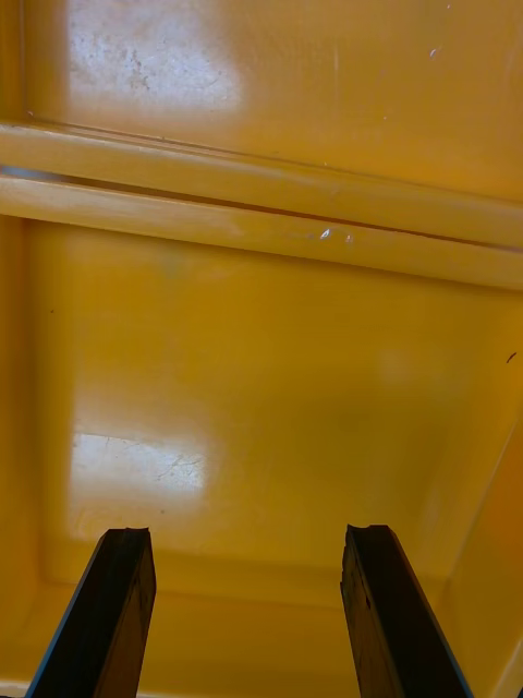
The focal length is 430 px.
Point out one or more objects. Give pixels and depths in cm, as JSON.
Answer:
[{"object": "empty yellow bin", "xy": [271, 360], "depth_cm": 25.4}]

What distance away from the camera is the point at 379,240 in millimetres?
166

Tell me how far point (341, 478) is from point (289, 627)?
0.13m

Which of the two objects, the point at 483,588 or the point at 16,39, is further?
the point at 483,588

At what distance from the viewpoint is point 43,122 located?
0.21 m

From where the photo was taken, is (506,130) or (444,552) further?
(444,552)

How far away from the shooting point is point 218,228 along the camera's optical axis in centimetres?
16.5

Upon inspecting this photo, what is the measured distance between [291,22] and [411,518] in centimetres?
30.4

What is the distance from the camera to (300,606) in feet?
1.07

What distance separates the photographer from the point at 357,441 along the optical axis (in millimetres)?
274

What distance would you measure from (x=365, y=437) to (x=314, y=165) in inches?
6.55

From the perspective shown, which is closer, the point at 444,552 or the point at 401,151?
the point at 401,151

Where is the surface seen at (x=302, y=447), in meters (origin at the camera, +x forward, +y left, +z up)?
(0.276, -0.033, -0.070)

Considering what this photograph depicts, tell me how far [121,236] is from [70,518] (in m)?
0.20

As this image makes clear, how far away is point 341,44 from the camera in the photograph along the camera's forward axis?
0.20 metres

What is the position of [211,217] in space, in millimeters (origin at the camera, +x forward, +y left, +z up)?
(163, 15, 46)

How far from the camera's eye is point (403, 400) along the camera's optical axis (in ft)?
0.86

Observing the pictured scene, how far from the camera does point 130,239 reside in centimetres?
23.0
